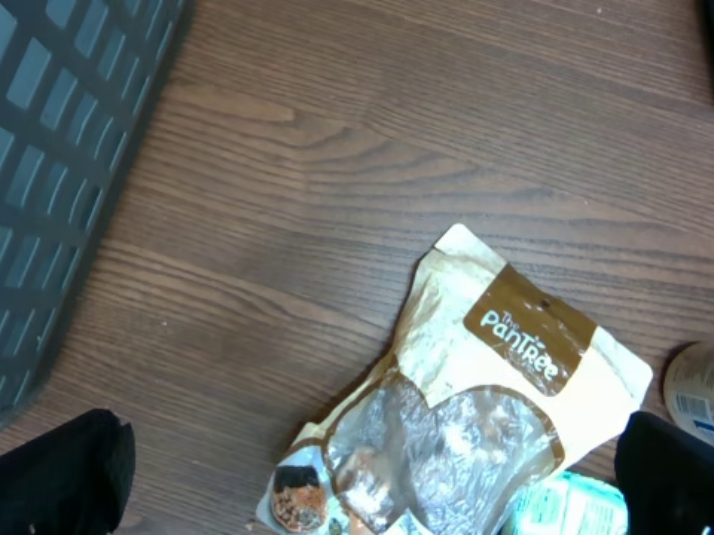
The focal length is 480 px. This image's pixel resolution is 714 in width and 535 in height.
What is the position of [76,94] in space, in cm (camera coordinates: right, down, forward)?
(-12.8, -7.9, 21.9)

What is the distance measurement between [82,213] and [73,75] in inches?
3.10

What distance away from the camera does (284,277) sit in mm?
324

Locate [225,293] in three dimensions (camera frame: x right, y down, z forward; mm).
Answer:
(-87, 17, 322)

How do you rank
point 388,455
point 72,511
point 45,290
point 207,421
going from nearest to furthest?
point 72,511
point 45,290
point 388,455
point 207,421

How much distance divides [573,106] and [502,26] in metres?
0.078

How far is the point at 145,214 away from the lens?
0.326 meters

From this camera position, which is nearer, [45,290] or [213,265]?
[45,290]

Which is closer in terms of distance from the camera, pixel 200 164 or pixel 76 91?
pixel 76 91

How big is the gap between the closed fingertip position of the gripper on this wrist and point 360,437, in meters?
0.203

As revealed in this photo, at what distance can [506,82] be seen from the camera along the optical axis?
34.4 centimetres

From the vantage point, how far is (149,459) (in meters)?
0.308

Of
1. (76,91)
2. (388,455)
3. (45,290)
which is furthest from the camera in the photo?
(388,455)

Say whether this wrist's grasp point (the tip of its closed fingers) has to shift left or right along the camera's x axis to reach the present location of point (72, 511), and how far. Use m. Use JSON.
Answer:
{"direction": "left", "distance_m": 0.047}

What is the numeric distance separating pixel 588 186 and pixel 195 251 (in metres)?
0.275

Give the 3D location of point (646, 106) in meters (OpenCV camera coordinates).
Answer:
(0.209, -0.116, 0.345)

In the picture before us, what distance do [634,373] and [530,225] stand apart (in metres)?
0.115

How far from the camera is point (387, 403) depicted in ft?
0.929

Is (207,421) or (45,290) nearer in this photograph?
(45,290)

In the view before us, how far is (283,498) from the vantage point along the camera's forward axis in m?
0.284

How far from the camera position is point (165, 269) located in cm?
32.2

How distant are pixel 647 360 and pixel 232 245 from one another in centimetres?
29.1

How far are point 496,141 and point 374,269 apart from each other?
4.93 inches

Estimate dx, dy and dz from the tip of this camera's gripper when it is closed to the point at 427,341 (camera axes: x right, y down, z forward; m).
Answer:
(0.042, 0.010, 0.191)

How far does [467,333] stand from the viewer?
28.7 centimetres

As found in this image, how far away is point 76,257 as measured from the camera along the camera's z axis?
0.275 meters

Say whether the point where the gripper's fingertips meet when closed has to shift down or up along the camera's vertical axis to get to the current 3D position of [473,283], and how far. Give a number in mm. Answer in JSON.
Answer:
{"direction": "up", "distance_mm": 24}
